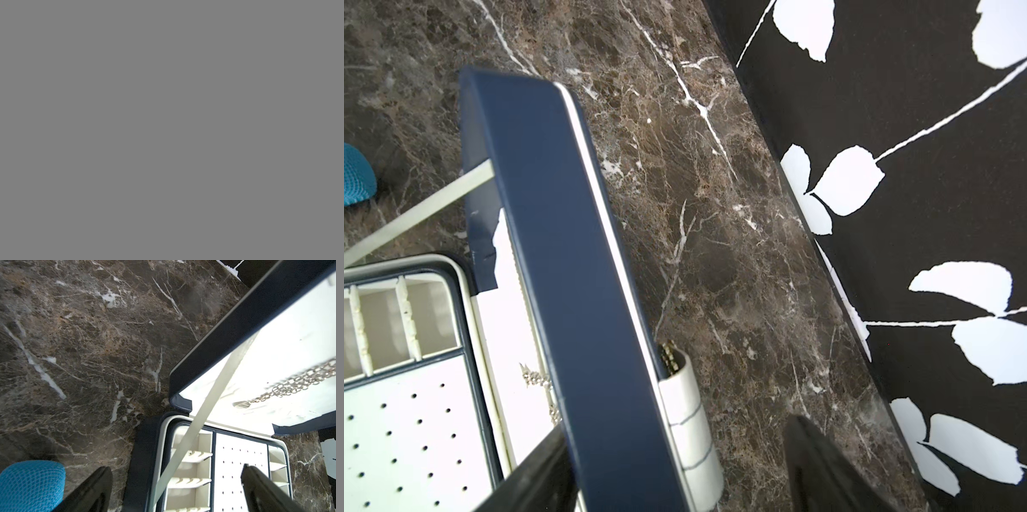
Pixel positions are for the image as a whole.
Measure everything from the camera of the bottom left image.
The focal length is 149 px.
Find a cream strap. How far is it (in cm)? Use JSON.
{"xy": [209, 402], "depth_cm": 9.3}
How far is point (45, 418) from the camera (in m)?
0.148
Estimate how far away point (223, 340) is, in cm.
9.3
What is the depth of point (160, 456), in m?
0.132
